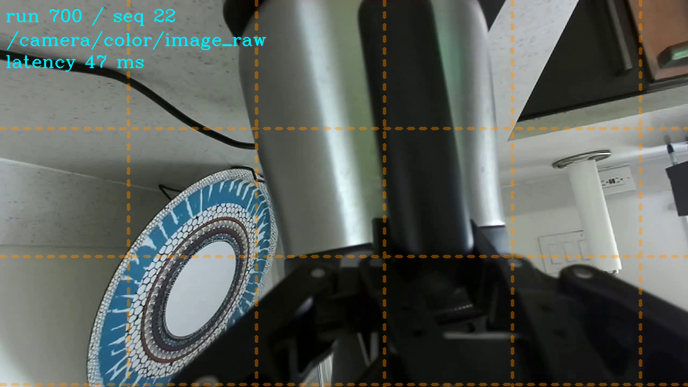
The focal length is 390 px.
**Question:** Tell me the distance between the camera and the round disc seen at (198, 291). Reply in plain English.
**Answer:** Relative to the camera, the round disc seen at (198, 291) sits at a depth of 0.644 m.

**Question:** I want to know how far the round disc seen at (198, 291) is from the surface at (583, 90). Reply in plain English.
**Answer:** Measured in 3D, the distance from the round disc seen at (198, 291) to the surface at (583, 90) is 0.763 m.

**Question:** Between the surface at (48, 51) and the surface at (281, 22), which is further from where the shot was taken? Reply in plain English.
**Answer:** Depth comparison of the surface at (281, 22) and the surface at (48, 51): the farther is the surface at (48, 51).

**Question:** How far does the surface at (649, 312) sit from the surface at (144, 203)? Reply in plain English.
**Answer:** The Euclidean distance from the surface at (144, 203) to the surface at (649, 312) measures 0.702 m.

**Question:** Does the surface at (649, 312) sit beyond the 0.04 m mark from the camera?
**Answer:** Yes

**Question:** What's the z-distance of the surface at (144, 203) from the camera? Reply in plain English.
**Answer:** The estimated depth of the surface at (144, 203) from the camera is 0.665 m.

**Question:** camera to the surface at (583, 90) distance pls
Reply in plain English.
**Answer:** As far as I can tell, the surface at (583, 90) is 0.721 m from the camera.

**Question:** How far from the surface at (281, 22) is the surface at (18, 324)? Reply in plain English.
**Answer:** The vector from the surface at (18, 324) to the surface at (281, 22) has a length of 0.506 m.

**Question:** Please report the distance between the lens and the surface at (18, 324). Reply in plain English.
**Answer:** Seen from the camera, the surface at (18, 324) lies at a depth of 0.463 m.

